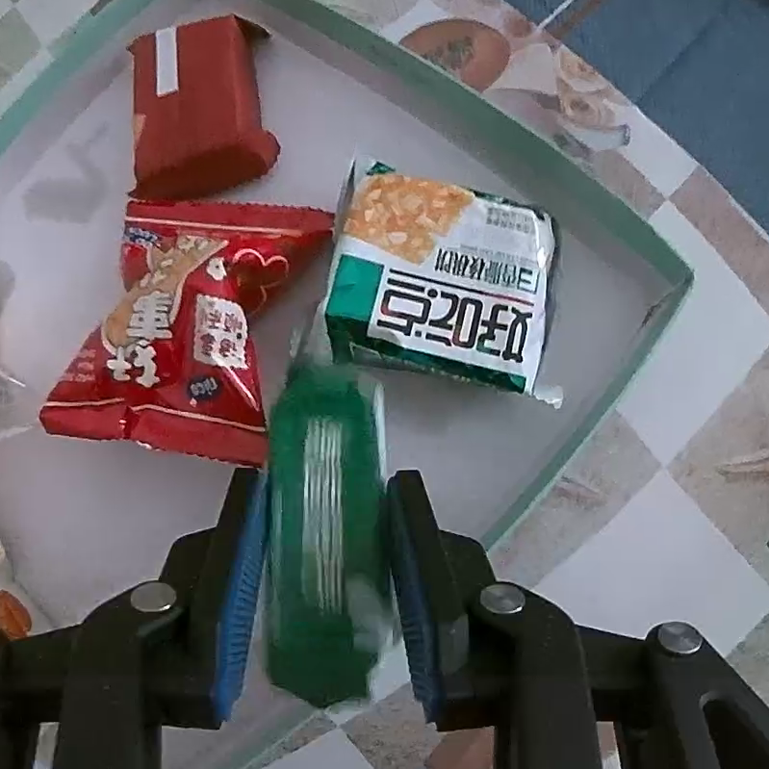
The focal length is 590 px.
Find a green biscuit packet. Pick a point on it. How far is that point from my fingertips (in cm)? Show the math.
Where the fingertips would meet: pixel (323, 493), depth ≈ 12.9 cm
Green biscuit packet: pixel (439, 274), depth ≈ 15.6 cm
Forward = object depth - fingertip depth = 15.6 - 12.9 = 2.7 cm
Right of the fingertips ≈ 3.1 cm
Down from the fingertips ≈ -5.1 cm
Distance = √(forward² + right² + down²) = √(2.7² + 3.1² + (-5.1)²) = 6.6 cm
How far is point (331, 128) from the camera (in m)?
0.201
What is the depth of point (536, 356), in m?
0.150
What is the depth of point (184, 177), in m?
0.191
